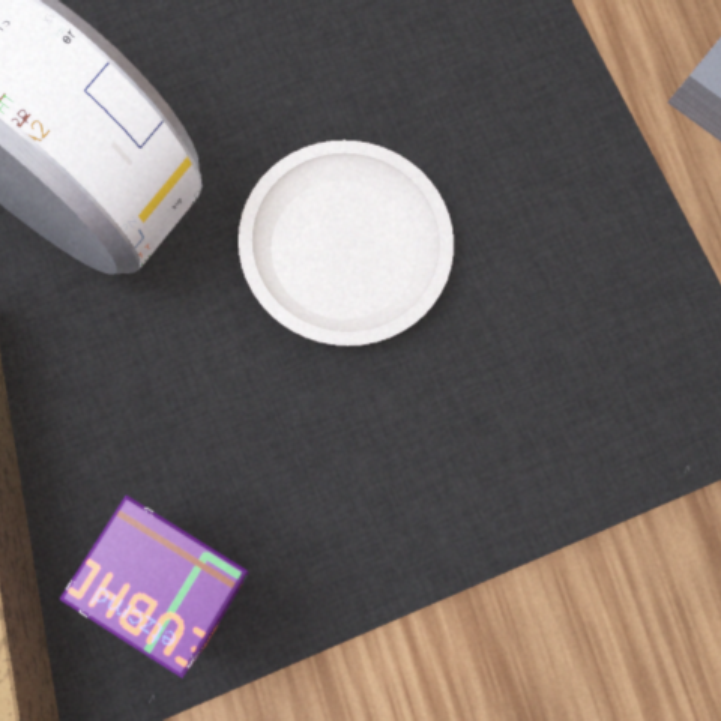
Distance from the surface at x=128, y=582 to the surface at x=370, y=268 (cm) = 13.0
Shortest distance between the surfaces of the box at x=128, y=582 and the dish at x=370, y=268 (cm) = 6.4
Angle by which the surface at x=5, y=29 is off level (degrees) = 2
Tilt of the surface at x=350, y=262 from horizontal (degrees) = 0
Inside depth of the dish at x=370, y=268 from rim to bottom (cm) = 0.8
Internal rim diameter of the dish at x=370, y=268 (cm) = 5.5
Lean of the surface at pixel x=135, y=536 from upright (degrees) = 90
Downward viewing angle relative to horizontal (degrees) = 76
